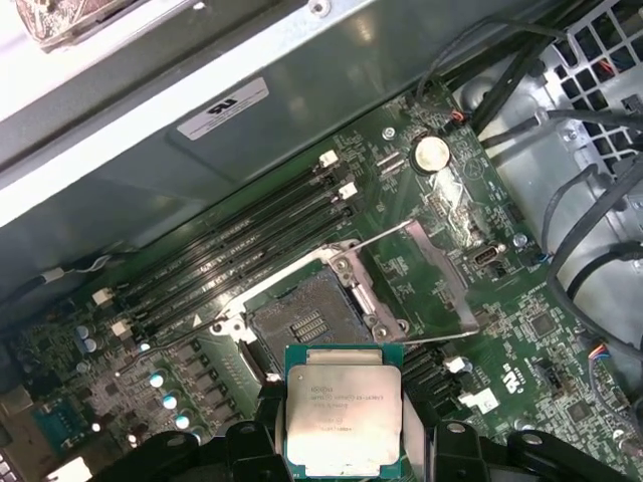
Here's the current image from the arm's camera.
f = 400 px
foreground pick, the cpu located at x=344, y=416 vs point x=414, y=210: The cpu located at x=344, y=416
the open socket located at x=303, y=323 depth estimate: 24 cm
point x=246, y=414 range from camera: 24 cm
Euclidean the cpu located at x=344, y=416–the open socket located at x=303, y=323: 9 cm
point x=103, y=438 camera depth: 23 cm
measured distance point x=414, y=210 to point x=155, y=217: 15 cm
straight-line distance point x=246, y=414 to point x=357, y=74: 20 cm
